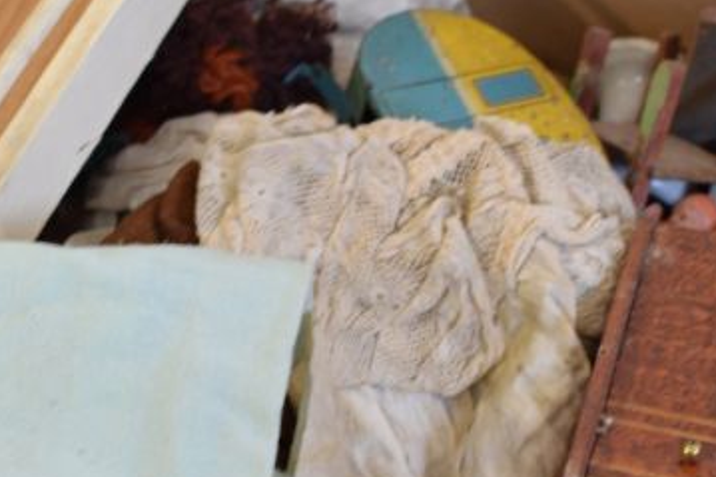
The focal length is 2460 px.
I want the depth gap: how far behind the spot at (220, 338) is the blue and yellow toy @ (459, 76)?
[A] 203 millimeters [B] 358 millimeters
[A]
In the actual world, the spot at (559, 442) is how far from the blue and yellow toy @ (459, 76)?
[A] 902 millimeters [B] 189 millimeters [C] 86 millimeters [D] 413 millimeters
[B]
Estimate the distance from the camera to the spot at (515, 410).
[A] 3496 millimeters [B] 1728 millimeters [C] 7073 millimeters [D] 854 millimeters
[D]
